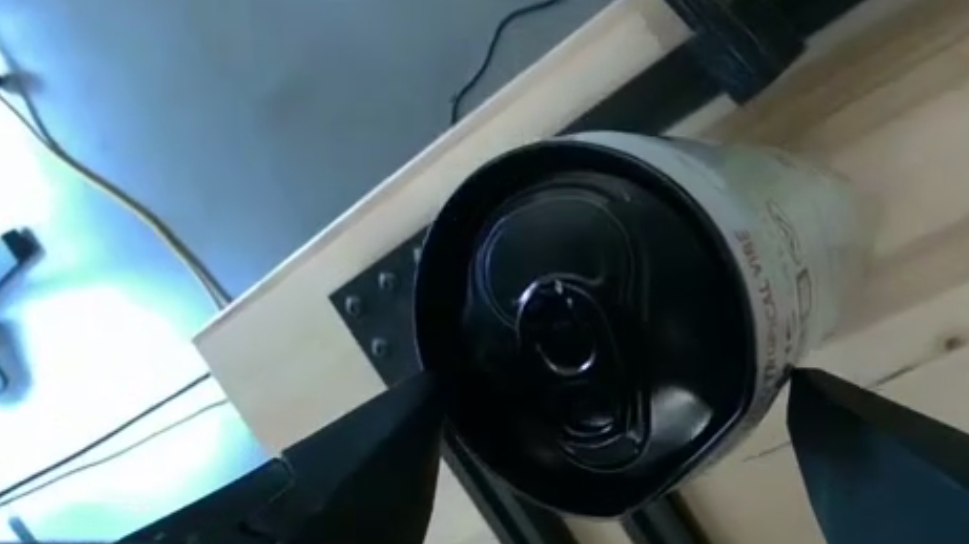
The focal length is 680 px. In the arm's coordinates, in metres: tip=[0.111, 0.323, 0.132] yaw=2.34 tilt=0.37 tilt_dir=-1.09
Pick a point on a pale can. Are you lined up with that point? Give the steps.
Pale can: pixel (608, 322)
Going straight down, the gripper lands at: (624, 403)
Error right in the picture ~ 0.001 m
Error up in the picture ~ 0.017 m
Picture right, in the arm's axes = (cos(yaw), sin(yaw)) = (cos(2.34), sin(2.34)) = (-0.696, 0.718)
Picture up, in the arm's axes = (-sin(yaw), cos(yaw)) = (-0.718, -0.696)
Move = error right * picture right + error up * picture up = 0.001 * (-0.696, 0.718) + 0.017 * (-0.718, -0.696) = (-0.013, -0.011) m
Goal = tip + move = (0.111, 0.323) + (-0.013, -0.011) = (0.098, 0.312) m
Distance to move = sqrt((-0.013)**2 + (-0.011)**2) = 0.017 m
Lined up (within 0.02 m)? 0.017 < 0.02, so yes
